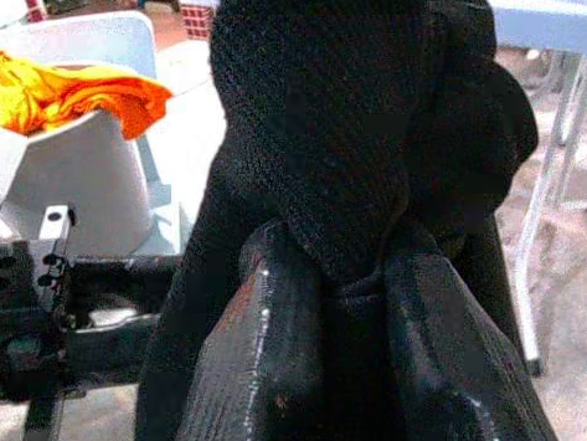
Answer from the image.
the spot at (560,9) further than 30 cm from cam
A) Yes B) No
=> A
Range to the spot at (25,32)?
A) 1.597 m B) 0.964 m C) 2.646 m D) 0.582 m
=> B
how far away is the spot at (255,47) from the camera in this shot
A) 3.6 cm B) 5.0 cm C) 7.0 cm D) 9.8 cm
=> C
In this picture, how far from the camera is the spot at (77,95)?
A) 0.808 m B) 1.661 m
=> A
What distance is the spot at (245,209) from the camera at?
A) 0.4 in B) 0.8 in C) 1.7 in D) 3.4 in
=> D
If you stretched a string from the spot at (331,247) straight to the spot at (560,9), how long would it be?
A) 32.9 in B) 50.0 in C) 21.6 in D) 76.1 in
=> C
